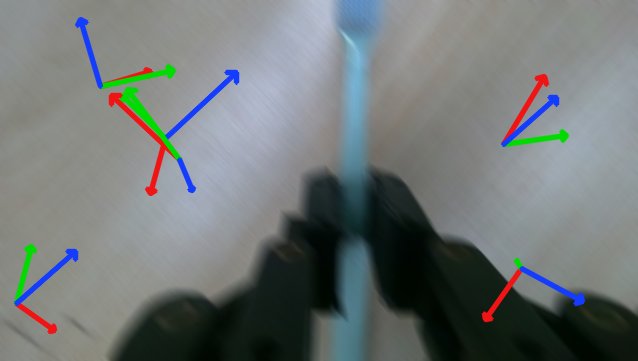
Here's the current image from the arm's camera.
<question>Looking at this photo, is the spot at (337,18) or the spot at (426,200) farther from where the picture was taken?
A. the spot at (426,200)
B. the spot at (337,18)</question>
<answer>A. the spot at (426,200)</answer>
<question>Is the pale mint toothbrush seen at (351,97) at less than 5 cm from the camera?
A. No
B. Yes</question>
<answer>A. No</answer>
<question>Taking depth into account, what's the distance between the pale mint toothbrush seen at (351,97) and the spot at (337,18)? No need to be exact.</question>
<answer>3 cm</answer>
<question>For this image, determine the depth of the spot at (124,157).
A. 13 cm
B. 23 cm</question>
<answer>A. 13 cm</answer>
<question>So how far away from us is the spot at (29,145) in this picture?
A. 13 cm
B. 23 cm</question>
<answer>A. 13 cm</answer>
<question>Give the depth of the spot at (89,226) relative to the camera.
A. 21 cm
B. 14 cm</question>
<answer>B. 14 cm</answer>
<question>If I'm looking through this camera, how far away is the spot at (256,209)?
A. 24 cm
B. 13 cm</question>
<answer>B. 13 cm</answer>
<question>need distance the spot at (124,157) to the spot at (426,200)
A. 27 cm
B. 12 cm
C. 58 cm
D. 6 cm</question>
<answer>B. 12 cm</answer>
